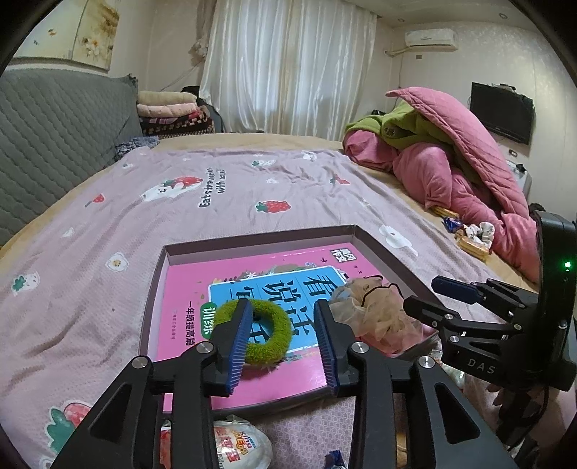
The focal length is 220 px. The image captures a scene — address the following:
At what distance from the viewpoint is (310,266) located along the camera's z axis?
0.990 feet

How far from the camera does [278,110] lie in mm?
2353

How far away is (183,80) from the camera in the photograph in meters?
1.83

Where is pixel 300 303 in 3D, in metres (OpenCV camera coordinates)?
(0.017, 0.062, 0.242)

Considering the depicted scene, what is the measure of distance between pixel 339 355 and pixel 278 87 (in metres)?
2.87

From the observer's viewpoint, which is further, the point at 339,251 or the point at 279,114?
the point at 279,114

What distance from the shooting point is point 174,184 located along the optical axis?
1.664 feet

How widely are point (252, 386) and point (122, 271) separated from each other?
0.23 m

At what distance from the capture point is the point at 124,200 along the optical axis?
41.4cm

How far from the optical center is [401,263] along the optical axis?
0.873 feet

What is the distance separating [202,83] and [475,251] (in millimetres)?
2768

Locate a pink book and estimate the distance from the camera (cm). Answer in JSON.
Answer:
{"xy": [188, 289], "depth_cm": 25.1}

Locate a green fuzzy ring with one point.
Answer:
(278, 339)

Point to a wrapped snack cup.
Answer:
(238,447)

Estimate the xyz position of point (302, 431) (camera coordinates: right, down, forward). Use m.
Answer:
(0.013, 0.141, 0.127)

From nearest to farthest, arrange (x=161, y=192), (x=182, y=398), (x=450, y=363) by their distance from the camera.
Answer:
(x=182, y=398) < (x=450, y=363) < (x=161, y=192)

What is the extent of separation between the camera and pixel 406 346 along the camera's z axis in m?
0.17

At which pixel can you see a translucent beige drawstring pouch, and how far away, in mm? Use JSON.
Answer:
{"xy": [375, 310], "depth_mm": 182}

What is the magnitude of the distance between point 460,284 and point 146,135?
201.5cm

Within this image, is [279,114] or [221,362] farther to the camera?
[279,114]

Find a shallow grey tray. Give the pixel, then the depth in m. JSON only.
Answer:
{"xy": [252, 240], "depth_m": 0.314}

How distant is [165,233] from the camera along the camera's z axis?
0.34m
